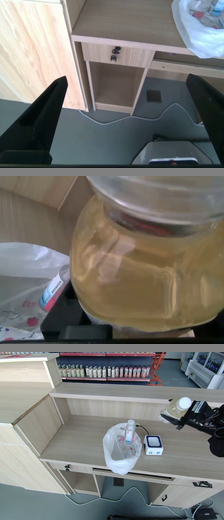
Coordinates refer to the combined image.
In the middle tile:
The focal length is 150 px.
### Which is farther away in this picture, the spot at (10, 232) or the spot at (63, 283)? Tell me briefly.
It would be the spot at (10, 232).

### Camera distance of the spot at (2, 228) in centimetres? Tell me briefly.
It's roughly 50.6 cm from the lens.

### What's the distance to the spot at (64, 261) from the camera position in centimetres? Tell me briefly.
Roughly 45.1 cm.

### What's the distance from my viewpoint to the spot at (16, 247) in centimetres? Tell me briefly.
Maybe 39.0 cm.

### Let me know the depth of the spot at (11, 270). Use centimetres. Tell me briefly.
Its depth is about 39.2 cm.

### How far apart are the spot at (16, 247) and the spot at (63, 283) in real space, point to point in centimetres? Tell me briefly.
That's roughly 18.0 cm.

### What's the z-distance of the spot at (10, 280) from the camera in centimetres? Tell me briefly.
Looks like 39.2 cm.

